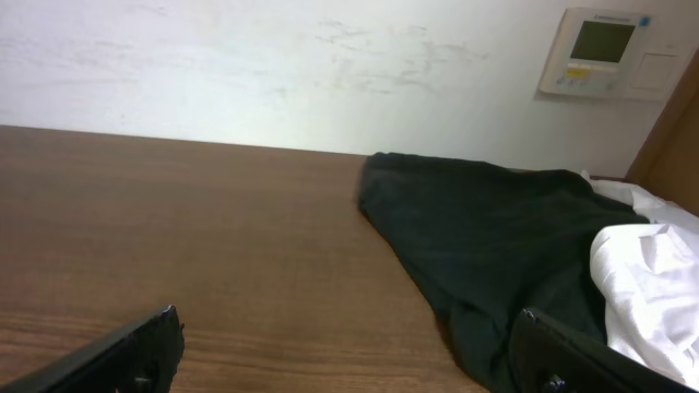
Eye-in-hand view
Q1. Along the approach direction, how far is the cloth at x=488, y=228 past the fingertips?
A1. 31.3 cm

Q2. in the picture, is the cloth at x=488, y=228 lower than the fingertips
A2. no

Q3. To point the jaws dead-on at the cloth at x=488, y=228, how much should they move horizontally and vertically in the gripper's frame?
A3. 17.5 cm to the right and 15.0 cm down

